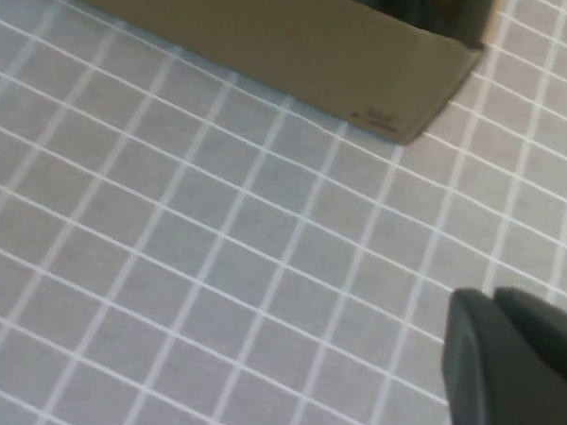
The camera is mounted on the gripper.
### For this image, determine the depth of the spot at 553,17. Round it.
21 in

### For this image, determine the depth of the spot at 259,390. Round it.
15 in

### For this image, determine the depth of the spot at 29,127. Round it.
16 in

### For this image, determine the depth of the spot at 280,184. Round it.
17 in

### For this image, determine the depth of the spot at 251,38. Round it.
17 in

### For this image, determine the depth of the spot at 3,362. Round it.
14 in

